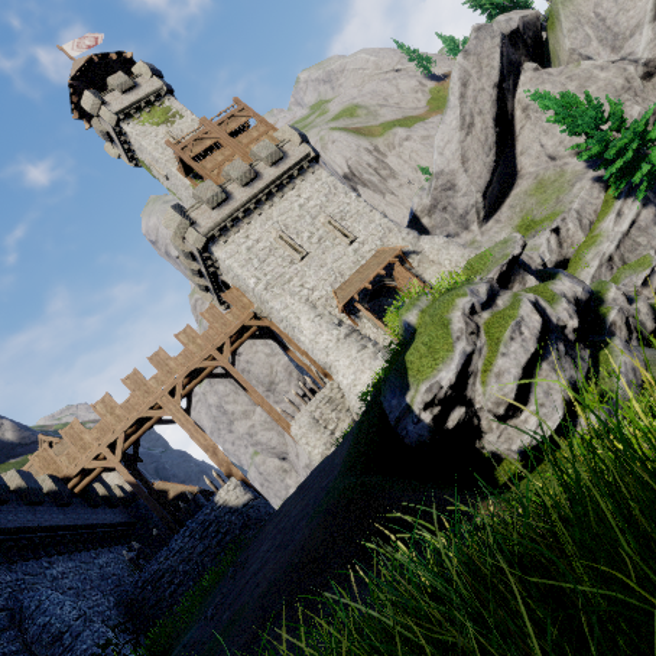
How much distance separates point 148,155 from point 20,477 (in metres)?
25.0

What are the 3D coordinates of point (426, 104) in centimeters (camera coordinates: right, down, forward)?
(1390, -3140, 6115)

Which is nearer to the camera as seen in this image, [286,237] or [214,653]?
[214,653]

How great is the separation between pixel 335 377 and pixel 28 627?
16657 mm

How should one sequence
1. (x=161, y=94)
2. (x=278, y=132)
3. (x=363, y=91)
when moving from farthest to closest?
1. (x=363, y=91)
2. (x=161, y=94)
3. (x=278, y=132)

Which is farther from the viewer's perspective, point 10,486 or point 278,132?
point 278,132

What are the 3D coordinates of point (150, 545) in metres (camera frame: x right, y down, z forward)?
(-11.67, 14.20, 33.07)

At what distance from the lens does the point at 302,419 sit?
28248mm

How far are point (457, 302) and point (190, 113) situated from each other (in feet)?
107

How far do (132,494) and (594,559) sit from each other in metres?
40.8

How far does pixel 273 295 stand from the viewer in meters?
28.2

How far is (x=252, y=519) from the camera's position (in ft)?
85.4

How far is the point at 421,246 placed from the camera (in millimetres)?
29432

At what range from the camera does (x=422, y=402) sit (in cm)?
1225

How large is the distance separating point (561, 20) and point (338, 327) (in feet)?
98.5

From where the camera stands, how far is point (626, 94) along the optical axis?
29.6m

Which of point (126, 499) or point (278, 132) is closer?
point (278, 132)

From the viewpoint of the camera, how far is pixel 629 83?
97.3 feet

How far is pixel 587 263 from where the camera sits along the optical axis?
27.9 m

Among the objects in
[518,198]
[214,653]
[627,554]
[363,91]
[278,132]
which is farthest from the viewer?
[363,91]

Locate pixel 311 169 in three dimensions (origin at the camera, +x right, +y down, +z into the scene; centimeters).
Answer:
(-113, -1122, 3153)

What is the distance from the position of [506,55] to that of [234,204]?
24.3 meters

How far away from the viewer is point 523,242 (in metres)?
16.7
